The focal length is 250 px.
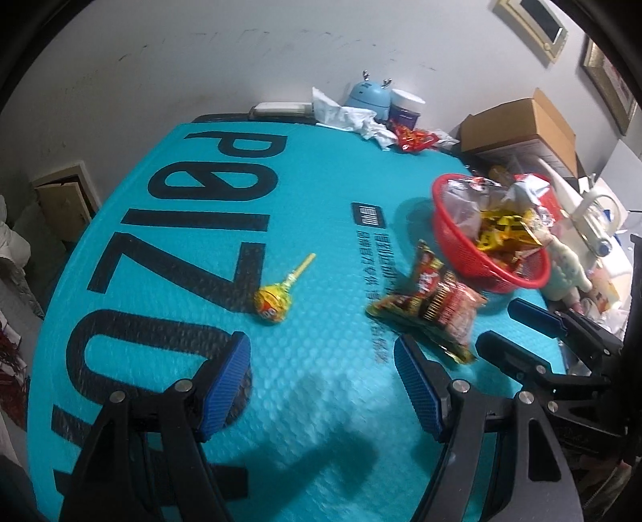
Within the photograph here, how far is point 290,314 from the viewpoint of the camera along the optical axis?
0.186 meters

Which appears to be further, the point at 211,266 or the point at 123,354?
the point at 211,266

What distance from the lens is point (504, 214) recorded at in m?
0.195

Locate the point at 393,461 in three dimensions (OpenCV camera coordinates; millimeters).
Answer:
(52, 133, 130)

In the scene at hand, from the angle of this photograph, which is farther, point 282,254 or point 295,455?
point 282,254

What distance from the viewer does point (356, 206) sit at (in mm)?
274

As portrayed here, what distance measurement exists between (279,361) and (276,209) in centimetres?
15.6

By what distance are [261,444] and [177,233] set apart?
0.651ft

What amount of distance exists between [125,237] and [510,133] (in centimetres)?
62.9

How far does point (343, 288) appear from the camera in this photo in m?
0.208

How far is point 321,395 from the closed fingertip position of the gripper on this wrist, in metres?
0.055

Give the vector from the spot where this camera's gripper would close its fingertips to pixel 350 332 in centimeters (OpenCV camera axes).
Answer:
(2.4, 1.2, 5.5)

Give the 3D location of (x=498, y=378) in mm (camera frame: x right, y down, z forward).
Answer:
(172, 103, 176)

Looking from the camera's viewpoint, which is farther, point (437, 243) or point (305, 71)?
point (305, 71)

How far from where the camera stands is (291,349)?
170mm

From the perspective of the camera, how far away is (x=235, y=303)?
0.183 metres

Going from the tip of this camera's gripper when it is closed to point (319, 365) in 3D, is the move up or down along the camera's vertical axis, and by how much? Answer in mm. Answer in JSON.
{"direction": "down", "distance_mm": 32}

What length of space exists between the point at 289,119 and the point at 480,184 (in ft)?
1.150

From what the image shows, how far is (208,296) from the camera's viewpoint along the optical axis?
18.2 centimetres

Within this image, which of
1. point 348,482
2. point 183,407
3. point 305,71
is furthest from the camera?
point 305,71

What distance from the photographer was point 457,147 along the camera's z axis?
1.604ft

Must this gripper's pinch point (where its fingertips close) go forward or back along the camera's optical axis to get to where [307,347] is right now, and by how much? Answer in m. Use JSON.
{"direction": "forward", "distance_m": 0.042}

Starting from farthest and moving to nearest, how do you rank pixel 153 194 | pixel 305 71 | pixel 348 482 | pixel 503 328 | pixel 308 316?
1. pixel 305 71
2. pixel 153 194
3. pixel 503 328
4. pixel 308 316
5. pixel 348 482

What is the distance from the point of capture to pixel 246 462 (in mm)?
118

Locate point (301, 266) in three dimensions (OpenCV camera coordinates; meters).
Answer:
(-0.015, -0.005, 0.206)

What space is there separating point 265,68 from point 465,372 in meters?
0.576

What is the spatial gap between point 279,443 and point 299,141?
0.384 metres
